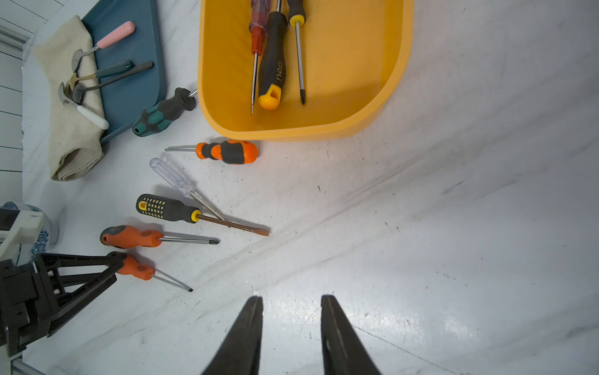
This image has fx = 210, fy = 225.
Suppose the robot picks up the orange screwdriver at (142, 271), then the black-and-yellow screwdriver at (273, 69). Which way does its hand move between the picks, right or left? right
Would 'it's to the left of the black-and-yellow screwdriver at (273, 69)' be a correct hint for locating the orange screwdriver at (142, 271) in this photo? yes
